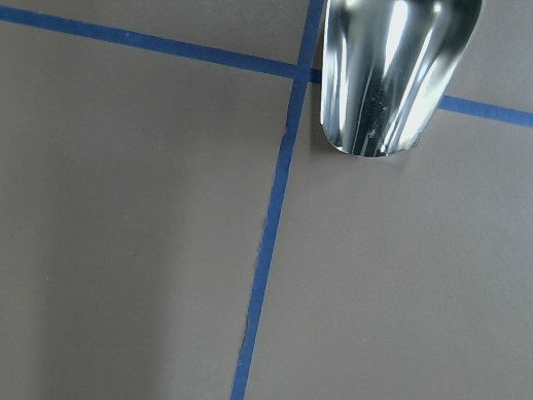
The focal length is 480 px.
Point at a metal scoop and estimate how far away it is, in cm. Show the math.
Location: (369, 30)
Endpoints: (323, 65), (454, 71)
Span in the image = √((454 − 323)² + (71 − 65)²) = 131 px
True span ≈ 8.6 cm
Distance = focal length × true span / span in the image = 480 × 8.6 / 131 = 31.5 cm
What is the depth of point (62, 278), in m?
0.344
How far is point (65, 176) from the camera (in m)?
0.340
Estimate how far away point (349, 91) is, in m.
0.322
